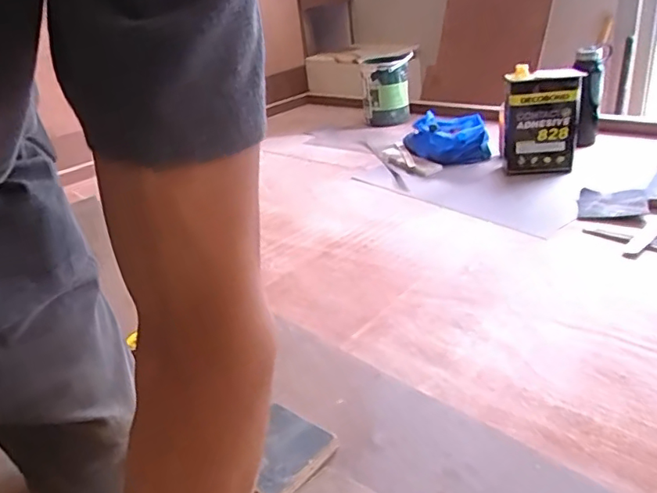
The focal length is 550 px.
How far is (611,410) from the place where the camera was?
663 millimetres

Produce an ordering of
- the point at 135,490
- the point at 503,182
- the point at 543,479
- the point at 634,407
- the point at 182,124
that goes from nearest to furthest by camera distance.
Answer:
the point at 182,124, the point at 135,490, the point at 543,479, the point at 634,407, the point at 503,182

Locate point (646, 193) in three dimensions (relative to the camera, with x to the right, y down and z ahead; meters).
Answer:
(0.659, -0.109, 1.133)

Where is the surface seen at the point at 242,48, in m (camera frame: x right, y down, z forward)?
(-0.034, -0.078, 0.214)

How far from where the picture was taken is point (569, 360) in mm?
769

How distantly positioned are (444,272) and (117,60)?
886mm

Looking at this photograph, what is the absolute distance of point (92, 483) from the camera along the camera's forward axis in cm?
49.5

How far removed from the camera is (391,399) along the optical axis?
72.8 centimetres

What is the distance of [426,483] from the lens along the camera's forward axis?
611 millimetres

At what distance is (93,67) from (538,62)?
1966mm

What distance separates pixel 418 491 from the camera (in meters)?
0.605

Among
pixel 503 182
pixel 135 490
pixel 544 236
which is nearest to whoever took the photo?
pixel 135 490

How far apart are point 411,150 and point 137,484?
4.681 feet

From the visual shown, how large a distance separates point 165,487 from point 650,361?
2.287 feet

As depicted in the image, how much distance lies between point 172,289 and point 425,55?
217.9 cm

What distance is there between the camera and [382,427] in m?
0.690

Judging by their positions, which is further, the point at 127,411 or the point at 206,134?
the point at 127,411

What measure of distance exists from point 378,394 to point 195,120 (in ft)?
1.971

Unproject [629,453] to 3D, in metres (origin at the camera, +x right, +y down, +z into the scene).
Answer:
(0.332, 0.228, 0.603)

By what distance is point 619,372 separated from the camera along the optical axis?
0.723m

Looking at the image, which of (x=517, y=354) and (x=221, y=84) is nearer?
(x=221, y=84)

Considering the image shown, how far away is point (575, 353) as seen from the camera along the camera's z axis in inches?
30.54

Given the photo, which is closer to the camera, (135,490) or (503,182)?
(135,490)
